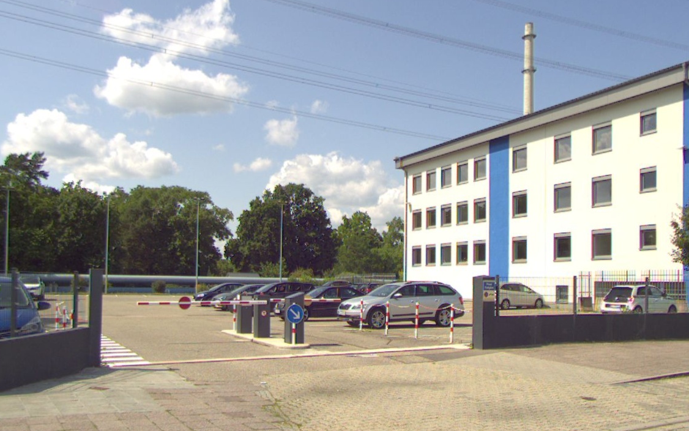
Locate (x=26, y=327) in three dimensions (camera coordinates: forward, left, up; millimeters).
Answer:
(8869, 4897, -1643)

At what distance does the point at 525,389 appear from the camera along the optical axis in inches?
358

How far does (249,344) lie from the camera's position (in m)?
13.5

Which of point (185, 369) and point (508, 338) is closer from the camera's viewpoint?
point (185, 369)

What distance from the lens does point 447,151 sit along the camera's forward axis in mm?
49402

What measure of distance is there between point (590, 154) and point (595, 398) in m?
31.6

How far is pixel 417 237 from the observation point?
52.2m

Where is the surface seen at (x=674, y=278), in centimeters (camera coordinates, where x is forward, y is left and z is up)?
(3219, -1695, -321)

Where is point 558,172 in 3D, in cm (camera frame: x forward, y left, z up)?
(3946, -1344, 251)

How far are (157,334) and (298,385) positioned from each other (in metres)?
7.79

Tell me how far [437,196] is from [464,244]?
5.12 meters

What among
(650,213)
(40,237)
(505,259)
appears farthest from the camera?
(40,237)

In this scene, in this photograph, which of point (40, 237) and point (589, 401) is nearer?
point (589, 401)

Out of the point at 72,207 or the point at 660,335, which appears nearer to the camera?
the point at 660,335

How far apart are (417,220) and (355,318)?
1312 inches

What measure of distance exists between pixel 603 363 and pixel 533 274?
98.4 ft

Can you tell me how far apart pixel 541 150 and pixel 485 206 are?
19.9ft

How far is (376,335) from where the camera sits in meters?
15.9

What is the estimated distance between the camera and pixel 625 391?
9187 mm

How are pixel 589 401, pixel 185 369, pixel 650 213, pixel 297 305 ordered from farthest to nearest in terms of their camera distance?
pixel 650 213
pixel 297 305
pixel 185 369
pixel 589 401

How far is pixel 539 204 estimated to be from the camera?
40575mm

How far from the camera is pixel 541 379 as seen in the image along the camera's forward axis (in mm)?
10054

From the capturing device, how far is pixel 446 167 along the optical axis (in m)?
49.6
